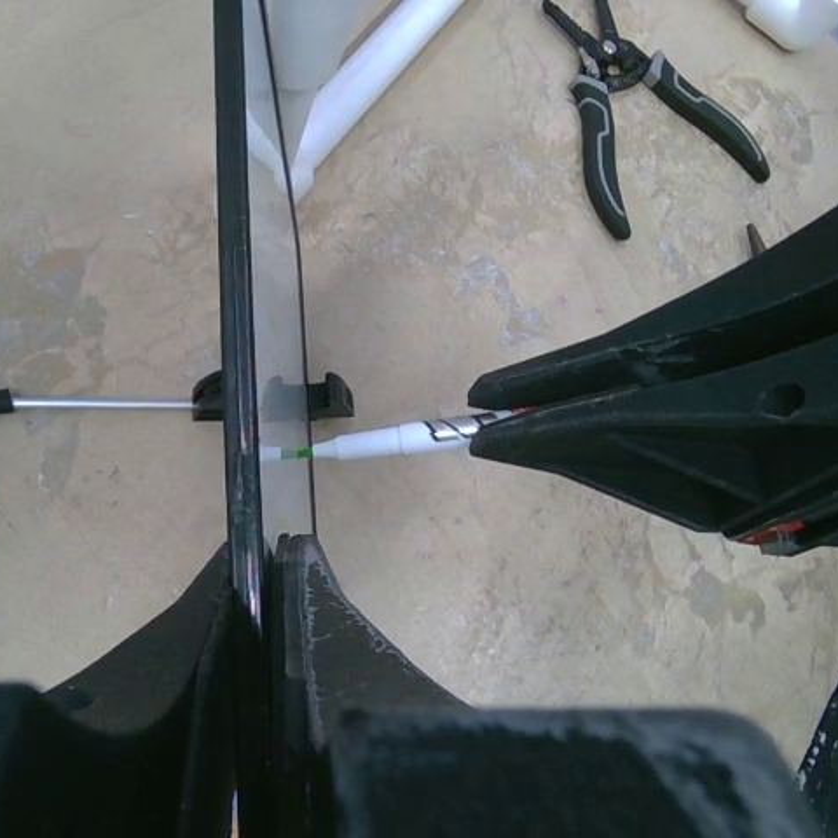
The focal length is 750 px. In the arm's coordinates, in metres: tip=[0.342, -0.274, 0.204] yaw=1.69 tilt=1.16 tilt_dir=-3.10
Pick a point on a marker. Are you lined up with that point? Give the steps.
Marker: pixel (433, 435)
Spot straight below the gripper: (208, 612)
Offset right in the picture ≈ 0.059 m
Offset up in the picture ≈ 0.045 m
Picture right, in the arm's axes = (cos(yaw), sin(yaw)) = (cos(1.69), sin(1.69)) = (-0.119, 0.993)
Picture up, in the arm's axes = (-sin(yaw), cos(yaw)) = (-0.993, -0.119)
Move = offset right × picture right + offset up × picture up = 0.059 × (-0.119, 0.993) + 0.045 × (-0.993, -0.119) = (-0.052, 0.053) m
New position = tip + move = (0.342, -0.274) + (-0.052, 0.053) = (0.290, -0.221) m
Distance to move = √((-0.052)² + 0.053²) = 0.074 m
Lined up (within 0.02 m)? 0.074 ≥ 0.02, so no
